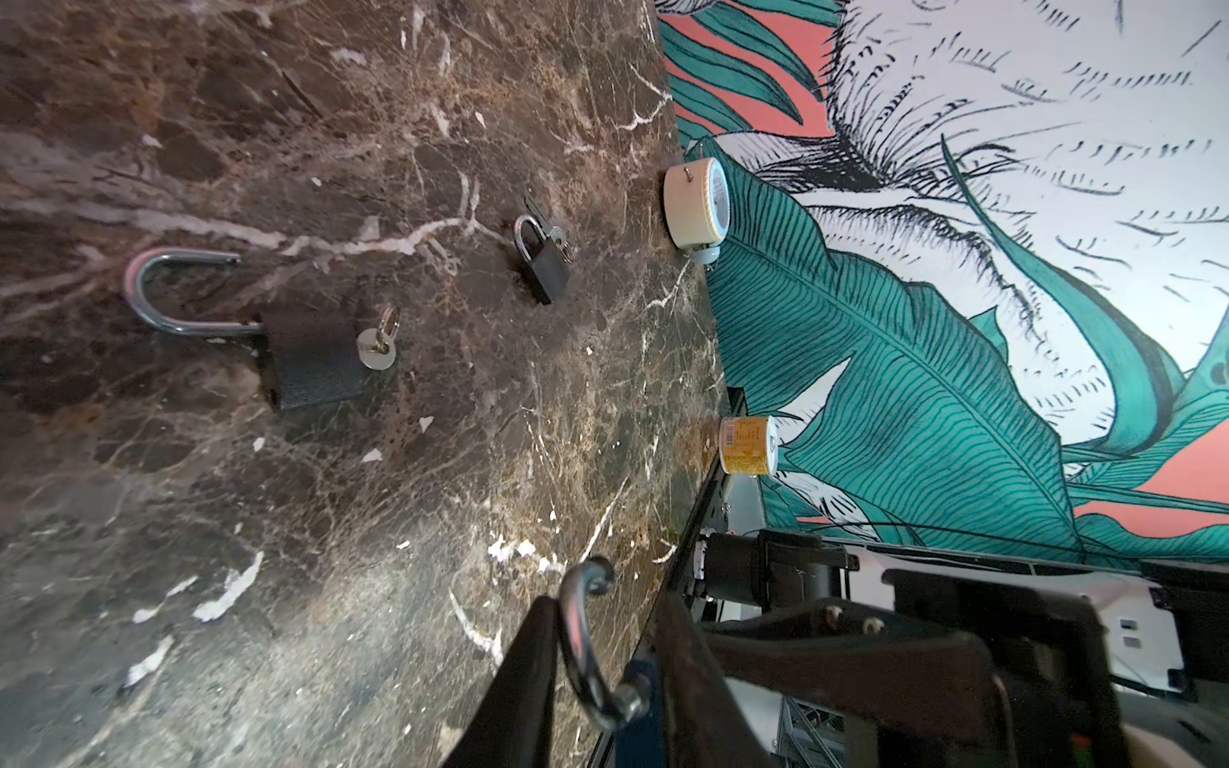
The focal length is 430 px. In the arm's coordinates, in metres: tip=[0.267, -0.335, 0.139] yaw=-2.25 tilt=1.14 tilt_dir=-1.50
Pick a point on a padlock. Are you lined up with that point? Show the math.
Padlock: at (544, 267)
Going straight down, the gripper lands at: (307, 558)
Offset right in the image: about 0.111 m
Offset up in the image: about 0.145 m
Image right, in the arm's axes = (cos(yaw), sin(yaw)) = (cos(-2.25), sin(-2.25)) = (-0.628, -0.778)
Image up, in the arm's axes = (-sin(yaw), cos(yaw)) = (0.778, -0.628)
Move = offset right * image right + offset up * image up = 0.111 * (-0.628, -0.778) + 0.145 * (0.778, -0.628) = (0.043, -0.177) m
Target = tip + move = (0.267, -0.335) + (0.043, -0.177) = (0.310, -0.512) m
Length of the move = sqrt(0.043^2 + (-0.177)^2) = 0.182 m
Lined up (within 0.02 m)? 0.182 >= 0.02, so no
